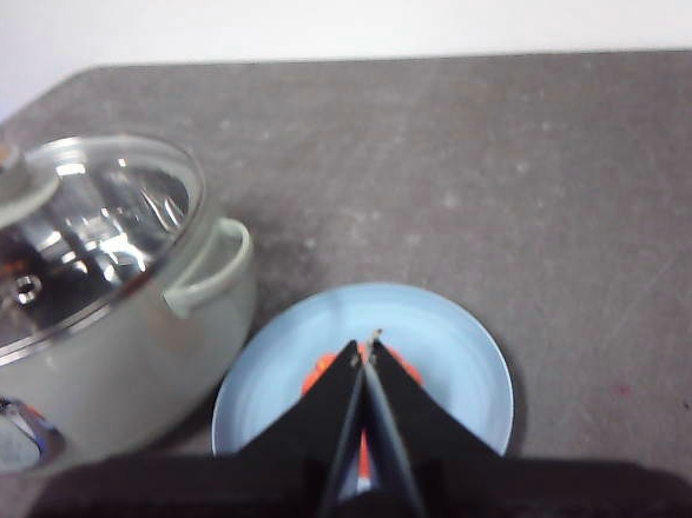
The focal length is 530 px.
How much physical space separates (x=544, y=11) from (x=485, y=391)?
21.90 inches

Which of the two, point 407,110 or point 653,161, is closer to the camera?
point 653,161

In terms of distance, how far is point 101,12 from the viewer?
925mm

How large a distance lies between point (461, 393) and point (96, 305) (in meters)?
0.239

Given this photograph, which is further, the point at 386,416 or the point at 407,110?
the point at 407,110

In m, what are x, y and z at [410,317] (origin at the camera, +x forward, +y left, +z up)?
(0.416, -0.051, -0.046)

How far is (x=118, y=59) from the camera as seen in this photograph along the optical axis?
3.247 ft

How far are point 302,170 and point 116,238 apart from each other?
22.3 centimetres

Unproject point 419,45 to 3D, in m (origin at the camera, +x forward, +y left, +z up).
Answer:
(0.781, -0.108, 0.317)

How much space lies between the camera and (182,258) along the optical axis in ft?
1.094

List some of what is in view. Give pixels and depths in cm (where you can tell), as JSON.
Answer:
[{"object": "blue plate", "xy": [449, 337], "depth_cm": 39.8}, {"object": "steamer", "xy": [109, 312], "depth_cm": 30.2}, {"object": "pumpkin", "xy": [317, 377]}]

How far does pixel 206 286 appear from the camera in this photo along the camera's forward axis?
0.322 metres

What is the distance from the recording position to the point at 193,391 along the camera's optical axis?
36.3 centimetres

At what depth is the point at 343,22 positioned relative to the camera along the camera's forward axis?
0.796m

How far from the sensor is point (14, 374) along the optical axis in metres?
0.290

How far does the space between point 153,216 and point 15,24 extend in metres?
0.805

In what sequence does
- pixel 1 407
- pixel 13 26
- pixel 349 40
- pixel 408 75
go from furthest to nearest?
pixel 13 26, pixel 349 40, pixel 408 75, pixel 1 407

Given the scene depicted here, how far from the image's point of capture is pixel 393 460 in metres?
0.088
